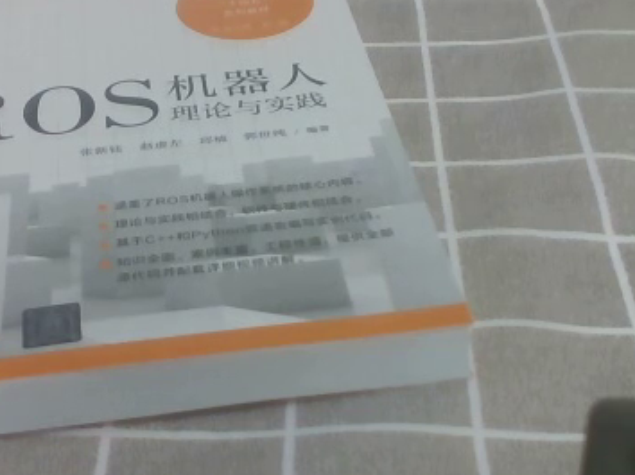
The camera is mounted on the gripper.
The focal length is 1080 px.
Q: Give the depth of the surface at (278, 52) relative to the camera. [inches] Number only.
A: 14.8
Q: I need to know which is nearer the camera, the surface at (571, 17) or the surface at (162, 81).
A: surface at (162, 81)
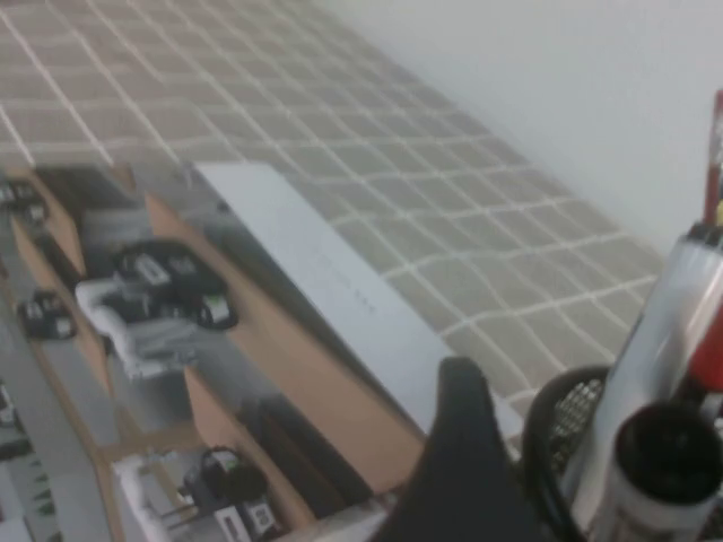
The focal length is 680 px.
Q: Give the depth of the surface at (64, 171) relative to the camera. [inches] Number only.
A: 12.3
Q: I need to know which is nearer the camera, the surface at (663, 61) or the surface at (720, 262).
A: surface at (720, 262)
